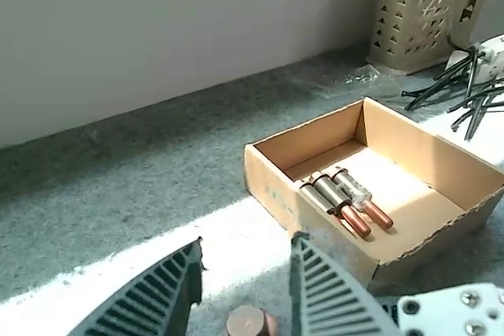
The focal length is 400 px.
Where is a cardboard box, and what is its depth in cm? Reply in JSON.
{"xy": [439, 192], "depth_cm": 36.4}
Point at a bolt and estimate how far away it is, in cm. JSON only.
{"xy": [470, 298], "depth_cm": 11.7}
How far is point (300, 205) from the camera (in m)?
0.299
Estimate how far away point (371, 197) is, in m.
0.349
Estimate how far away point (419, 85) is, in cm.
51.1
